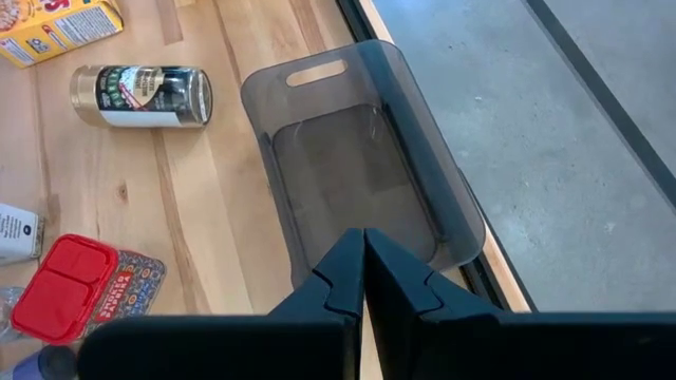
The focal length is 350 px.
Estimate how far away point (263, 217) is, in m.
0.33
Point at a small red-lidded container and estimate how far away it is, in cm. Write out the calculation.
Position in the image: (53, 310)
Endpoints: (36, 273), (96, 305)
Span in pixels = √((96 − 36)² + (305 − 273)²) = 68 px
Actual span ≈ 4.7 cm
Depth = focal length × actual span ÷ span in pixels = 350 × 4.7 ÷ 68 = 24.2 cm
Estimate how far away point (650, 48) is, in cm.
143.2
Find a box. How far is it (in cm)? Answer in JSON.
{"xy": [48, 26], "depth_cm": 36.0}
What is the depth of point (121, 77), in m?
0.31
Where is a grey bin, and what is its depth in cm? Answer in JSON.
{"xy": [362, 169], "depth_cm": 34.1}
